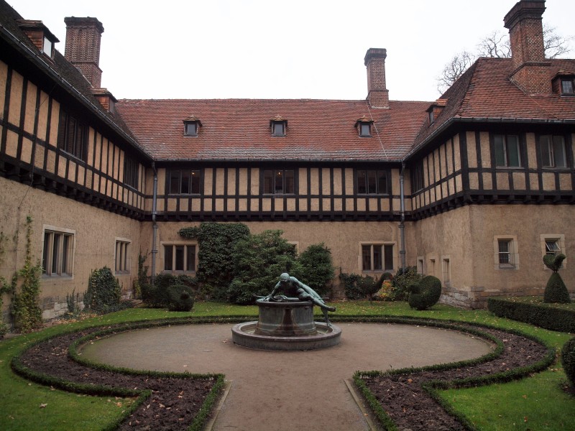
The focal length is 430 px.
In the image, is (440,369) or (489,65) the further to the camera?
(489,65)

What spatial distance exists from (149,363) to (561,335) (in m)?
9.48

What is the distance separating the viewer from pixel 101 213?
16.9 metres

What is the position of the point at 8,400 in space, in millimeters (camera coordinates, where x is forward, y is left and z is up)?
(5738, 3715, -2469)

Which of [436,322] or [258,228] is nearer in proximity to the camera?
[436,322]

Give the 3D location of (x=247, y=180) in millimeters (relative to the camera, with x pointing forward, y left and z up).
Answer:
(21141, 1960, 1713)

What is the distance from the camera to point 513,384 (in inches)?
259

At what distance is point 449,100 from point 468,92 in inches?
119

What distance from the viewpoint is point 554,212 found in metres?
16.2

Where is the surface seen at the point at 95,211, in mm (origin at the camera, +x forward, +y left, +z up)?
(16281, 7277, 150)

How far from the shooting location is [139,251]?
21.1 m

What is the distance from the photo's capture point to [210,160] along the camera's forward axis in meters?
20.6

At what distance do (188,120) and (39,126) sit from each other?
35.3 feet

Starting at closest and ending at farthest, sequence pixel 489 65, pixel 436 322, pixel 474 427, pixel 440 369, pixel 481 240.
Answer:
pixel 474 427 → pixel 440 369 → pixel 436 322 → pixel 481 240 → pixel 489 65

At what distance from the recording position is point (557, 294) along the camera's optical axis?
42.9 feet

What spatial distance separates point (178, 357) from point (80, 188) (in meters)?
8.61

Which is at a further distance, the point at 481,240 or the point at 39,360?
the point at 481,240

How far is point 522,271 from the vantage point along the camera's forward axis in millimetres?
15773

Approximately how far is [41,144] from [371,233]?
14649 millimetres

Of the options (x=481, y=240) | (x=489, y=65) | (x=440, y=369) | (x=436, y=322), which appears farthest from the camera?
(x=489, y=65)

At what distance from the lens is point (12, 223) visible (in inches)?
445

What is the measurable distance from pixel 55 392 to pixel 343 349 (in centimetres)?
551

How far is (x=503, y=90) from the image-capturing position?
58.7 ft
